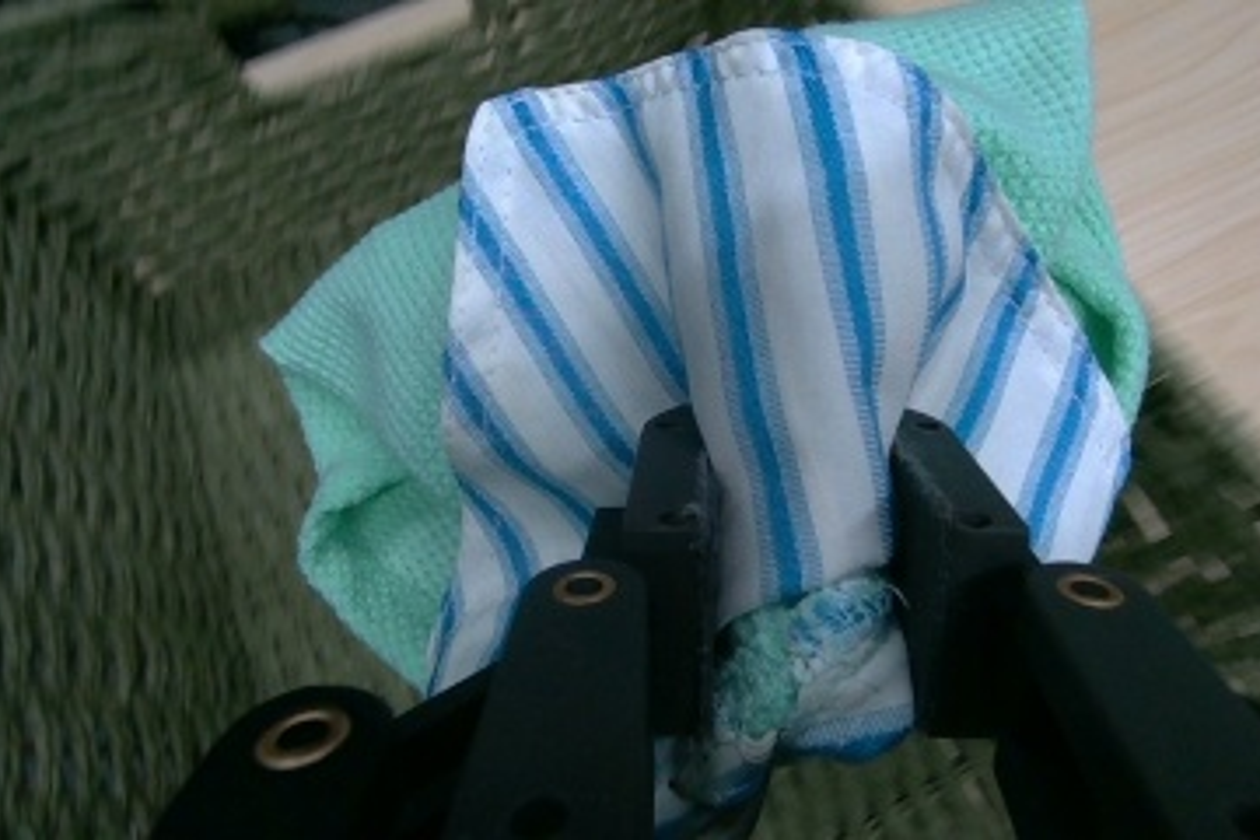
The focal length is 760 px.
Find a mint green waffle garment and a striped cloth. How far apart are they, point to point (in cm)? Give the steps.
Mint green waffle garment: pixel (1037, 82), depth ≈ 13.3 cm
Striped cloth: pixel (747, 253), depth ≈ 9.0 cm
Difference in the image plane ≈ 6.6 cm
Depth difference = 13.3 - 9.0 = 4.3 cm
Total distance = √(difference in the image plane² + depth difference²) = √(6.6² + 4.3²) = 7.9 cm
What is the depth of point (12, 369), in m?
0.22
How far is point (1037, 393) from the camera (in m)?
0.11
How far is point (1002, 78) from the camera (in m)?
0.13
